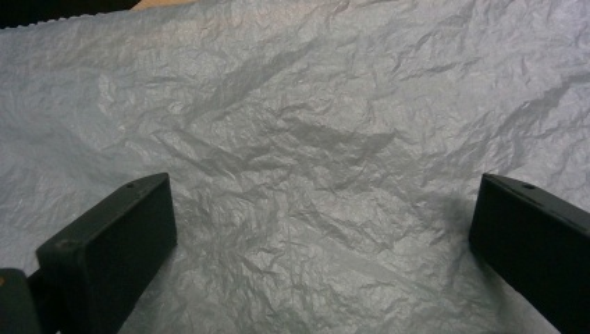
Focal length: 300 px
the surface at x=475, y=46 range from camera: 6.1 inches
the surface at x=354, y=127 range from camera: 5.4 inches
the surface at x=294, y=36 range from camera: 6.5 inches
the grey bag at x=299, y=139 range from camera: 5.5 inches
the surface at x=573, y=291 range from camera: 2.5 inches
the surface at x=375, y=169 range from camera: 5.3 inches
